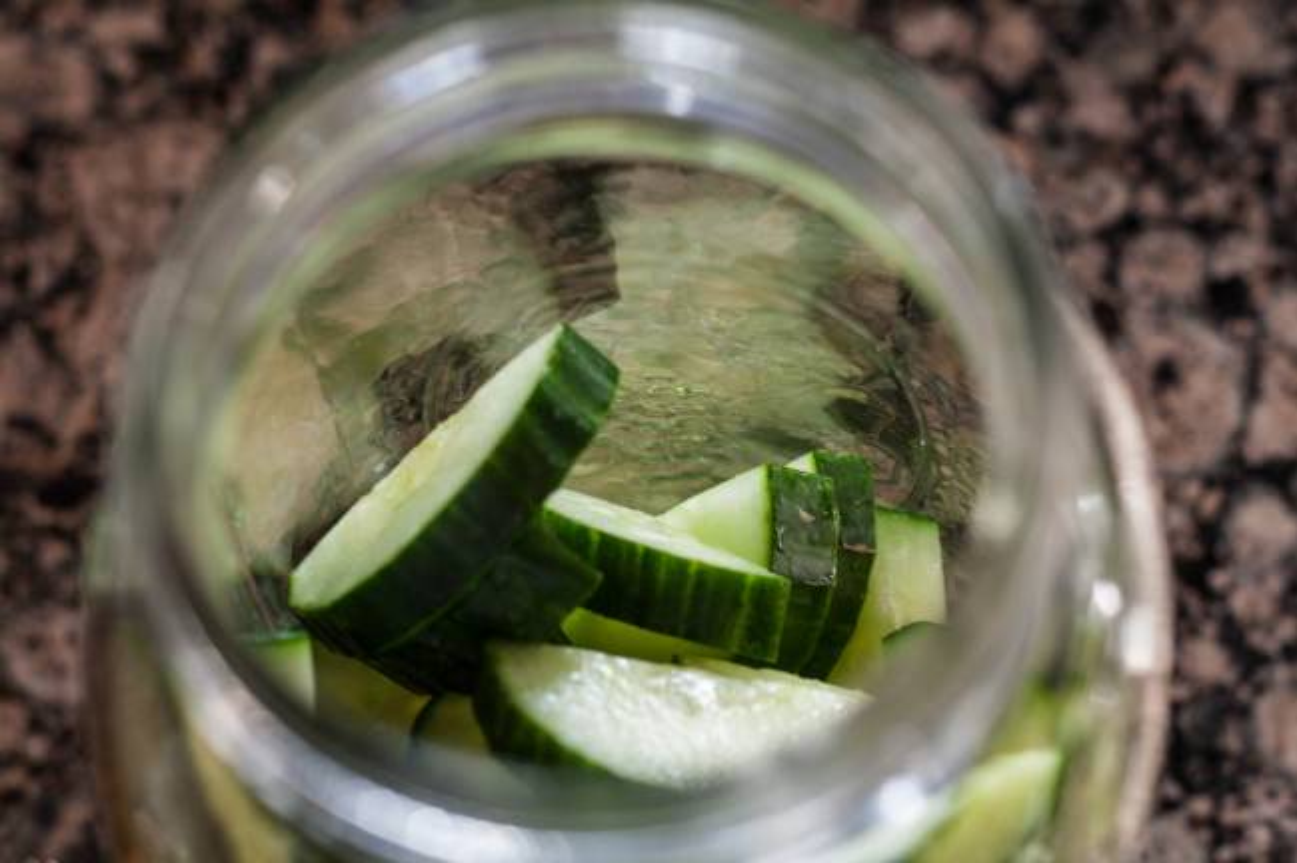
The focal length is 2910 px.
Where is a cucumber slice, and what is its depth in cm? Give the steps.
Pixel: (646, 712)
Opposite edges: (474, 704), (862, 704)
Size in the image = 862 - 474 = 388 px
Physical size: about 4.0 cm
Distance from the camera = focal length * physical size / size in the image = 2910 * 4.0 / 388 = 30.0 cm
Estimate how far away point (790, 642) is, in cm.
32.7
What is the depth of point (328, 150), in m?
0.287
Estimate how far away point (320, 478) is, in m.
0.331
